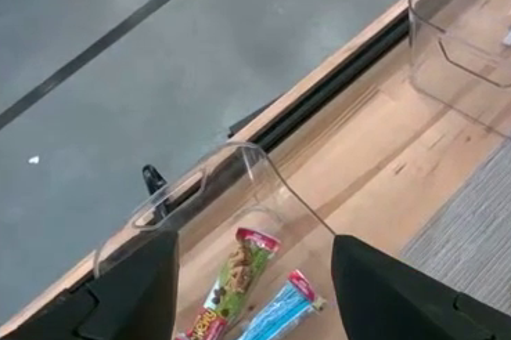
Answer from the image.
- Which vertical image direction gets the gripper out of the way of the bright blue bar at <255, 331>?
- Up.
- Measured from the camera's view, what's the offset of the bright blue bar at <255, 331> from the tan-green bar at <227, 290> in left/right, up/down and forward/back?
- Right 2 cm, down 3 cm, back 3 cm.
